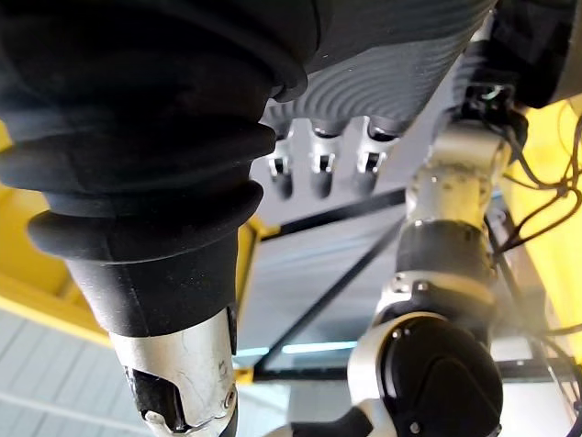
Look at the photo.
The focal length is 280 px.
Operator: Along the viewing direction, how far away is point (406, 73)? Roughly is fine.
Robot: I'd estimate 9 centimetres.
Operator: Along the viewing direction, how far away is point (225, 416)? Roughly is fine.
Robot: I'd estimate 10 centimetres.
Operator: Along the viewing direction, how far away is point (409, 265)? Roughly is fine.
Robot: I'd estimate 26 centimetres.
